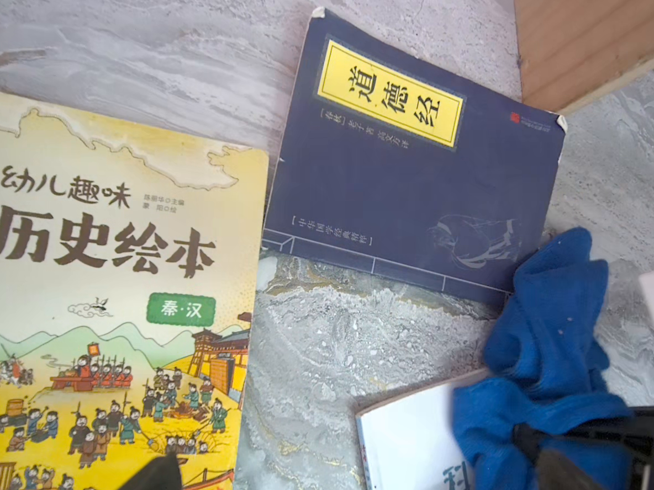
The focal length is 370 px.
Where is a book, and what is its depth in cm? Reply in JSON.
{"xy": [416, 169], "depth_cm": 23.2}
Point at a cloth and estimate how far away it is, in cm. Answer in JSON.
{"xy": [545, 357], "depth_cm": 21.5}
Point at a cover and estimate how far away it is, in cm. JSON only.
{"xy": [416, 468], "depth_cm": 22.3}
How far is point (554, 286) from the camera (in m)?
0.232
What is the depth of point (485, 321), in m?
0.253
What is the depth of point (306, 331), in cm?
21.1
